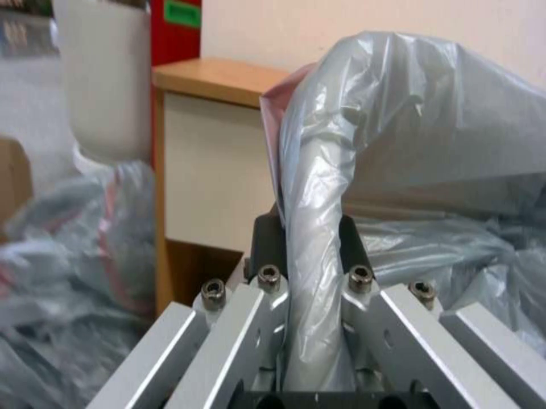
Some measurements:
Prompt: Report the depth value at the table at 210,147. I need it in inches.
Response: Around 13.2in

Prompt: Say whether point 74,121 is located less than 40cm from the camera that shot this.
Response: No

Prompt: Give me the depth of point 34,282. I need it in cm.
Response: Around 41.8cm

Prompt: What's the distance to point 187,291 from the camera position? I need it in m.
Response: Around 0.527m

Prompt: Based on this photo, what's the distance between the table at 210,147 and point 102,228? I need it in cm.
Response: Around 19.9cm

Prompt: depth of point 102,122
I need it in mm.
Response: Around 871mm

